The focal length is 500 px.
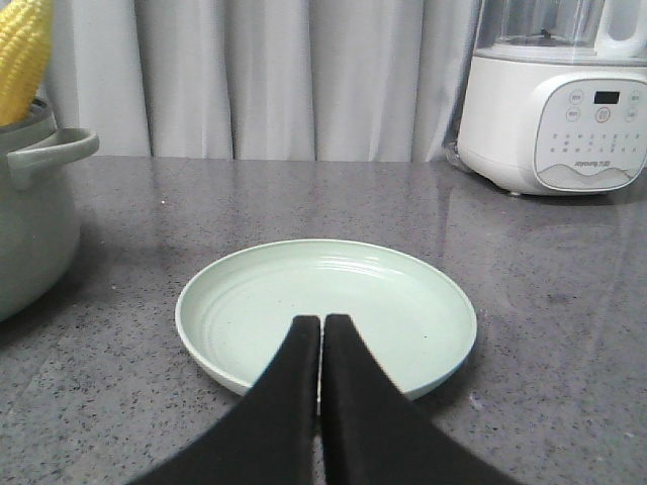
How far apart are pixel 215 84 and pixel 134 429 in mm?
569

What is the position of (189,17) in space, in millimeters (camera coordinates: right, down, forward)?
(-193, -296, 716)

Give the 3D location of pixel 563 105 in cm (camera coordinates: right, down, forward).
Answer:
(27.1, -13.8, 57.8)

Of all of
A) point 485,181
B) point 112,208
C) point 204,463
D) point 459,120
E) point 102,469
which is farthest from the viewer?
point 459,120

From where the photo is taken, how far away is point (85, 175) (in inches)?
26.82

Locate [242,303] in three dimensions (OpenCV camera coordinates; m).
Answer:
(-0.062, 0.058, 0.373)

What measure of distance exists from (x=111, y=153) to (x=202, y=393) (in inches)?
22.84

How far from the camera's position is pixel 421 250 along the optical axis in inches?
19.60

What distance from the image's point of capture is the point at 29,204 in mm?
330

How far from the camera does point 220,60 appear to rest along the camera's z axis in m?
0.727

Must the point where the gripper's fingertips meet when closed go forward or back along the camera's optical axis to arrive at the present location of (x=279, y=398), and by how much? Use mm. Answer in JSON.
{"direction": "back", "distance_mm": 40}

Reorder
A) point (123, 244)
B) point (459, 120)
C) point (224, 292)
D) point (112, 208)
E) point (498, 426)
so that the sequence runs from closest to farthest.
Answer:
1. point (498, 426)
2. point (224, 292)
3. point (123, 244)
4. point (112, 208)
5. point (459, 120)

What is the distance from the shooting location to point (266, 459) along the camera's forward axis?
6.3cm

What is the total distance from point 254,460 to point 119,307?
1.154ft

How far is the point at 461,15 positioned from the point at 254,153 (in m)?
0.368

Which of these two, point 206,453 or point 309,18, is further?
point 309,18

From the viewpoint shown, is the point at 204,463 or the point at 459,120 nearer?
the point at 204,463

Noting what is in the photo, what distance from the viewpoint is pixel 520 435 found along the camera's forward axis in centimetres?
27.9

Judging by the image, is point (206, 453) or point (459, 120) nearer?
point (206, 453)

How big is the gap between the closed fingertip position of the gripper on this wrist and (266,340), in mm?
225

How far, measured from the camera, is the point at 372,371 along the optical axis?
0.090 metres

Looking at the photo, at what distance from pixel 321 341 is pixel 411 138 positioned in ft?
2.404

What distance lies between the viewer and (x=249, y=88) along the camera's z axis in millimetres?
768

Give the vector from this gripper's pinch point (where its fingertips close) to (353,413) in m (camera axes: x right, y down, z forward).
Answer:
(0.004, -0.001, -0.044)

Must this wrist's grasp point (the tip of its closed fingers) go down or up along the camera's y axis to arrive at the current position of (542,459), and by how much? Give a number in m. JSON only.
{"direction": "down", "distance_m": 0.092}

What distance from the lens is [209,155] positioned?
2.582 ft

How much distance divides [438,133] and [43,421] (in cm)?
66.9
